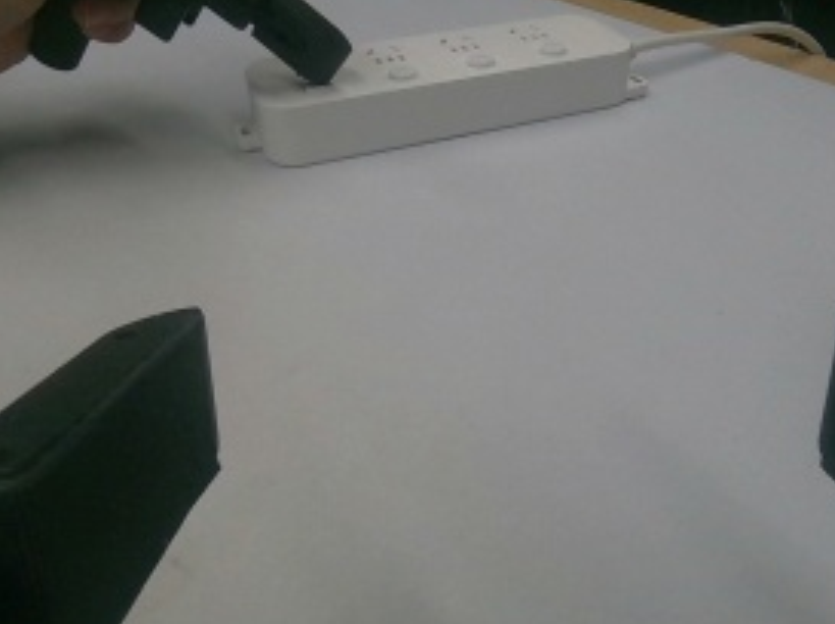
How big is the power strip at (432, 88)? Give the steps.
True size ≈ 19.9 cm
Edges: (254, 116), (632, 58)
Size in the image = sqrt((632 - 254)^2 + (116 - 58)^2) = 382 px
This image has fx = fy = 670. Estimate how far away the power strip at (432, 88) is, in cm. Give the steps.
Depth = focal length * true size / size in the image = 670 * 19.9 / 382 = 34.9 cm
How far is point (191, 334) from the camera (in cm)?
8.2
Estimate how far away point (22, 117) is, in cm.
36.9
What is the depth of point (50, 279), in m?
0.255
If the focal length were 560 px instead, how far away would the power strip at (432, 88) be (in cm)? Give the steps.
Depth = focal length * true size / size in the image = 560 * 19.9 / 382 = 29.2 cm
